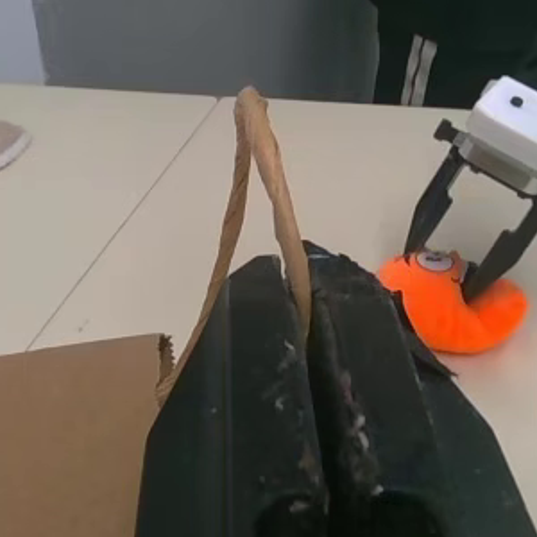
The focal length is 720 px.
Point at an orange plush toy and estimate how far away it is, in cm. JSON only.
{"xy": [448, 324], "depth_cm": 40.2}
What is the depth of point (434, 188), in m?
0.416
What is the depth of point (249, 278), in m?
0.078
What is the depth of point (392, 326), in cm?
7.1
